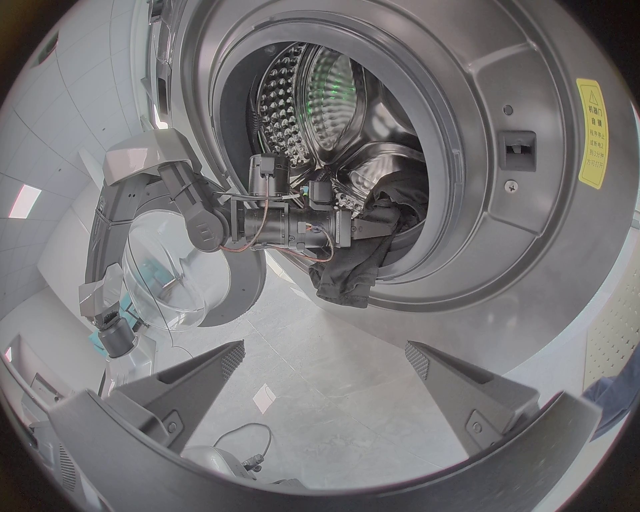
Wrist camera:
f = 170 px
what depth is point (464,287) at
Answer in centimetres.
About 14.5 centimetres from the camera.
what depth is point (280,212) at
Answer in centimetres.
About 20.0 centimetres from the camera.
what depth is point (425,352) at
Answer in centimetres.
About 7.5 centimetres from the camera.
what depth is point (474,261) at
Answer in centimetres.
About 11.8 centimetres from the camera.
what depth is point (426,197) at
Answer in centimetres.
About 20.7 centimetres from the camera.
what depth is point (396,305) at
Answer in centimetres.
About 26.2 centimetres from the camera.
